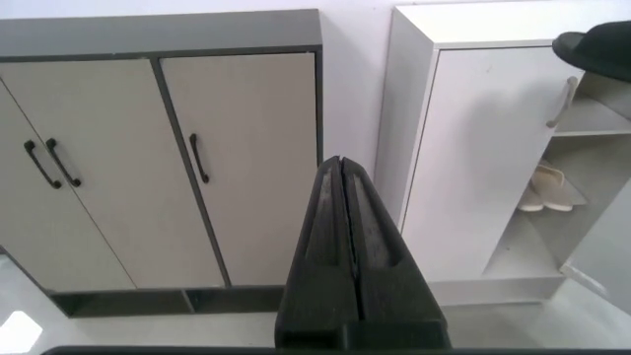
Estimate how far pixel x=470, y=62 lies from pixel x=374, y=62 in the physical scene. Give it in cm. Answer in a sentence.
The distance of pixel x=374, y=62 from pixel x=470, y=62 is about 29.3 cm.

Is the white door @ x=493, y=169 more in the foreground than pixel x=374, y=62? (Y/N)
Y

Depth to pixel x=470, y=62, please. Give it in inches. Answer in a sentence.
In camera coordinates, pixel x=470, y=62 has a depth of 18.8 in.

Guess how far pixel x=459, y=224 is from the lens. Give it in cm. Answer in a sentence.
The camera sees pixel x=459, y=224 at a depth of 70.7 cm.

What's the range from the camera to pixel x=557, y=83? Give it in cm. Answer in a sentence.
Pixel x=557, y=83 is at a depth of 50.3 cm.

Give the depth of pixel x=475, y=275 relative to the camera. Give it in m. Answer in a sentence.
From the viewpoint of this photo, pixel x=475, y=275 is 0.846 m away.

